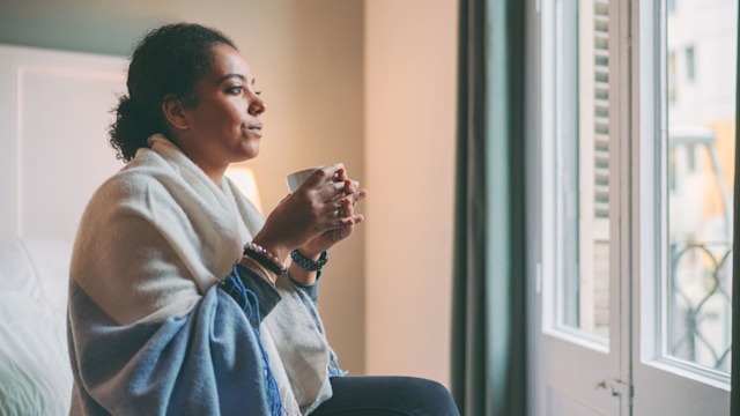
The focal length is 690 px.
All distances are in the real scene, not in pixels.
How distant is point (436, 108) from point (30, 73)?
4.96 ft

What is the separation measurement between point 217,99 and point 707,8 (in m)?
1.05

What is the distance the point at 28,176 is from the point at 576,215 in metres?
1.97

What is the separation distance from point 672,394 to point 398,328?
147 centimetres

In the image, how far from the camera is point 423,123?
2582mm

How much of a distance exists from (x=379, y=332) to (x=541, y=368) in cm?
118

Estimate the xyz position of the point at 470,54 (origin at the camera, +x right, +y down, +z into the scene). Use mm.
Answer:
(295, -452, 2027)

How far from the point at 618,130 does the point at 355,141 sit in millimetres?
1624

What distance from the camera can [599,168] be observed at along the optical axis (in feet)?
5.85

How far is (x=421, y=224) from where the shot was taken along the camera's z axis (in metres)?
2.61

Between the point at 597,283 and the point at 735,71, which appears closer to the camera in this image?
the point at 735,71

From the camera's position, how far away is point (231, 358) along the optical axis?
0.95 metres

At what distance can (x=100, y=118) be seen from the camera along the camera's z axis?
8.68ft

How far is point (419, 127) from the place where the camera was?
8.59 feet

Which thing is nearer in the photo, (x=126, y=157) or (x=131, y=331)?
(x=131, y=331)

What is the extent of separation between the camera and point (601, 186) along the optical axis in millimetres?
1776

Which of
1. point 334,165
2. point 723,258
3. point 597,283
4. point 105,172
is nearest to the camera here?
point 334,165

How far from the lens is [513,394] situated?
1930mm

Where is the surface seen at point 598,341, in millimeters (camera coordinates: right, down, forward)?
(592, 346, 1779)

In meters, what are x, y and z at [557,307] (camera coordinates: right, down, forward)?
(0.53, 0.28, 1.94)

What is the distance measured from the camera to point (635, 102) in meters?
1.58

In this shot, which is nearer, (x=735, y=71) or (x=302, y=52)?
(x=735, y=71)

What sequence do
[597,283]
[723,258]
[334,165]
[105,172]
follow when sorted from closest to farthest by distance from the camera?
[334,165]
[723,258]
[597,283]
[105,172]
